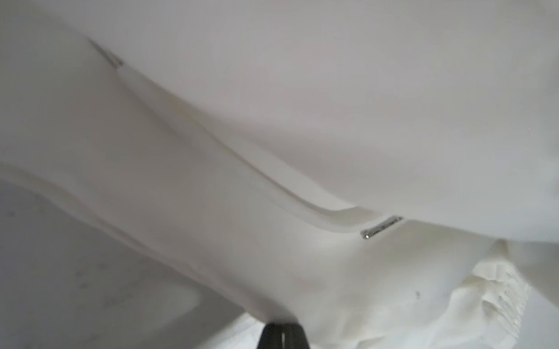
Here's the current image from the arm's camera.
distance between the surface at x=39, y=201 and the surface at x=60, y=334: 3.5 cm
distance between the surface at x=19, y=305 and the surface at x=160, y=263: 3.4 cm
distance between the surface at x=83, y=333 and the surface at x=18, y=275: 2.2 cm
